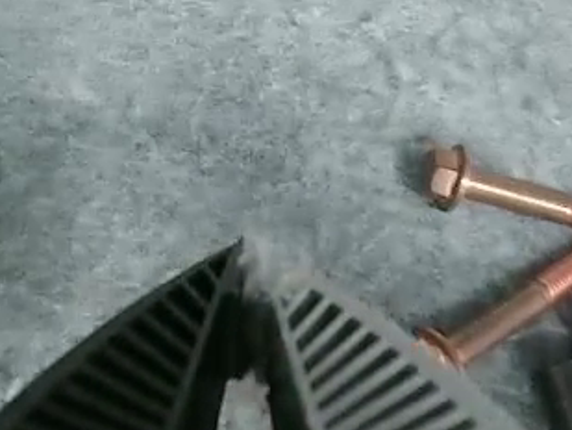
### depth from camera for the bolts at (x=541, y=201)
It's 249 mm away.

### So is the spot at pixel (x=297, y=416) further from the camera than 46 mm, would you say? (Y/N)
Y.

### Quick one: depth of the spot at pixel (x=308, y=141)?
Roughly 252 mm from the viewpoint.

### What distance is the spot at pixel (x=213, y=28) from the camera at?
Around 261 mm.

